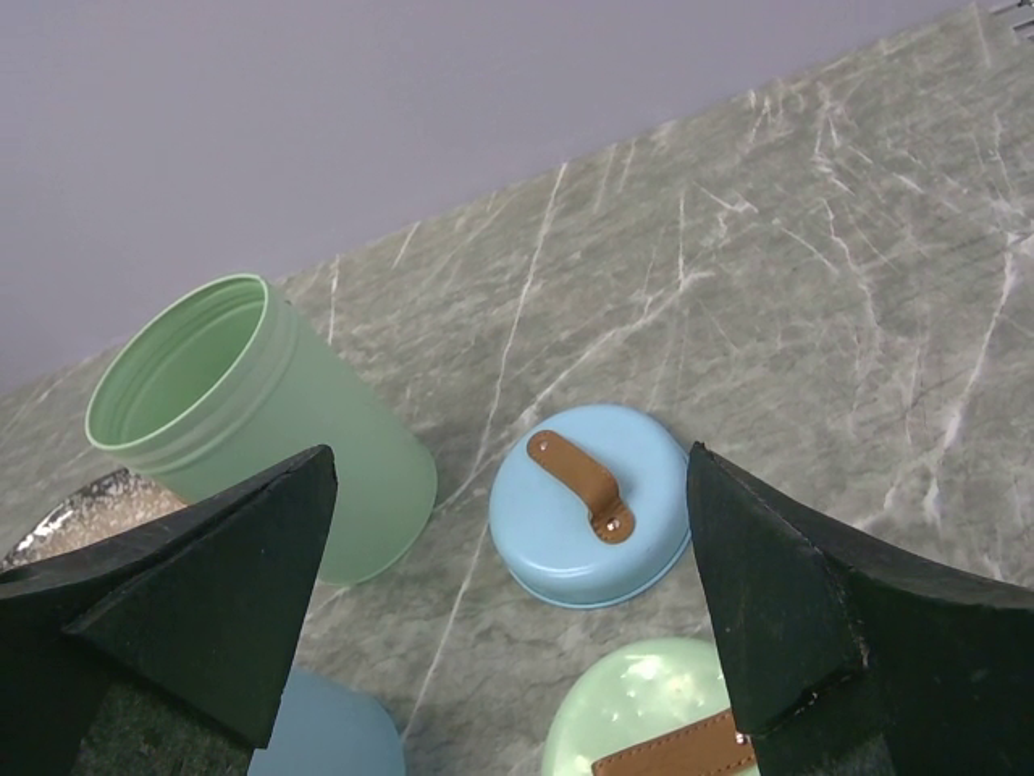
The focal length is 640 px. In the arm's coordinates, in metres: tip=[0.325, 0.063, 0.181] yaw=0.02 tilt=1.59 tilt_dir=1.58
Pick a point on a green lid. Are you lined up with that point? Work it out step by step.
Green lid: at (655, 728)
Where the gripper would land if lowered straight down: (679, 660)
Error right in the picture ≈ -0.012 m
Error up in the picture ≈ -0.024 m
Picture right, in the arm's axes = (cos(yaw), sin(yaw)) = (cos(0.02), sin(0.02)) = (1.000, 0.020)
Picture up, in the arm's axes = (-sin(yaw), cos(yaw)) = (-0.020, 1.000)
Move = error right · picture right + error up · picture up = -0.012 · (1.000, 0.020) + (-0.024) · (-0.020, 1.000) = (-0.012, -0.024) m
Goal = tip + move = (0.325, 0.063) + (-0.012, -0.024) = (0.313, 0.039) m
Distance to move = √((-0.012)² + (-0.024)²) = 0.027 m
Lined up (within 0.02 m)? 0.027 ≥ 0.02, so no
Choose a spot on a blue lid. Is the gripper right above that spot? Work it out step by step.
Blue lid: at (601, 505)
Where the gripper would land if lowered straight down: (679, 660)
Error right in the picture ≈ -0.023 m
Error up in the picture ≈ 0.068 m
Picture right, in the arm's axes = (cos(yaw), sin(yaw)) = (cos(0.02), sin(0.02)) = (1.000, 0.020)
Picture up, in the arm's axes = (-sin(yaw), cos(yaw)) = (-0.020, 1.000)
Move = error right · picture right + error up · picture up = -0.023 · (1.000, 0.020) + 0.068 · (-0.020, 1.000) = (-0.024, 0.068) m
Goal = tip + move = (0.325, 0.063) + (-0.024, 0.068) = (0.301, 0.131) m
Distance to move = √((-0.024)² + 0.068²) = 0.072 m
Lined up (within 0.02 m)? 0.072 ≥ 0.02, so no
